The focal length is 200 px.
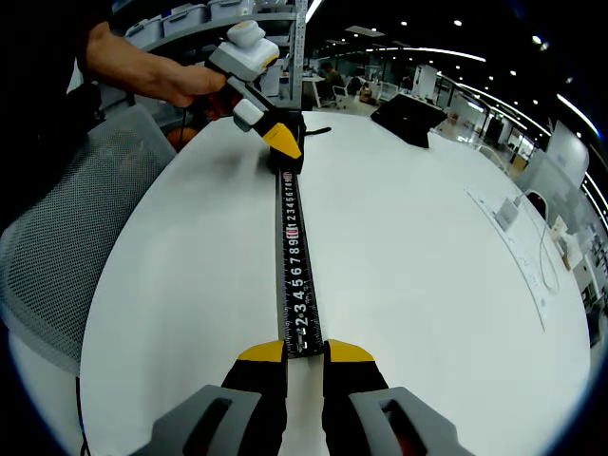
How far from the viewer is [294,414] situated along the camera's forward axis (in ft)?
0.310

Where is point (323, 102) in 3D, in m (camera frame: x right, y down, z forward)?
(0.364, -3.017, 3.542)

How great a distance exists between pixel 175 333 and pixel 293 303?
9.9 cm

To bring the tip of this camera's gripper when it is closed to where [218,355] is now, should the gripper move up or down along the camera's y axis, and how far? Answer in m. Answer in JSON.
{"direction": "down", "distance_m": 0.019}

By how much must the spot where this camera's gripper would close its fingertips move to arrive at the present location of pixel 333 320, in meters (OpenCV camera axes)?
(0.016, -0.003, 0.016)

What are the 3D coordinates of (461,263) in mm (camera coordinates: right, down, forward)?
(181, 25, 183)

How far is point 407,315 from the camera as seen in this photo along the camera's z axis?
14.5 centimetres

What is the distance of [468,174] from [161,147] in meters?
0.724

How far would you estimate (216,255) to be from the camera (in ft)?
0.567

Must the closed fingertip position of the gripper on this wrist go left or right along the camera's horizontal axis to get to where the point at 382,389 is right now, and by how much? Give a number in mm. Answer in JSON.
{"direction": "right", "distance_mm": 25}

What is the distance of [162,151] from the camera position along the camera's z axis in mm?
306

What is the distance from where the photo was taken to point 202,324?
13.0cm

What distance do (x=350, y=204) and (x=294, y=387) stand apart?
0.642 ft

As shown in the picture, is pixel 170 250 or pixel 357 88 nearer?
pixel 170 250

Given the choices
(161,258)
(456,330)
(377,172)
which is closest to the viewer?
(456,330)

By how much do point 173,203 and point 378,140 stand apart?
0.435 metres

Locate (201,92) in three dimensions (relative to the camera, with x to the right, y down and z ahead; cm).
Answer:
(-12.8, -18.4, 17.0)

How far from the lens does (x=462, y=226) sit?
228 mm

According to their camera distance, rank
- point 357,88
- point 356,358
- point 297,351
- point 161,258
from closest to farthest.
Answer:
1. point 356,358
2. point 297,351
3. point 161,258
4. point 357,88

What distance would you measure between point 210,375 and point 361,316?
4.78 inches

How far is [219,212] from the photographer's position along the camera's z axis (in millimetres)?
211

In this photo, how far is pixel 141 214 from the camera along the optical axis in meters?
0.205

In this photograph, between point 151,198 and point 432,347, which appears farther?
point 151,198

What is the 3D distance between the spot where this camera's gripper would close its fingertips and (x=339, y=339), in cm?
2.3

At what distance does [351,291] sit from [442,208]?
0.688 ft

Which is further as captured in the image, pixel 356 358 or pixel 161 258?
pixel 161 258

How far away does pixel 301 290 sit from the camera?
5.44 inches
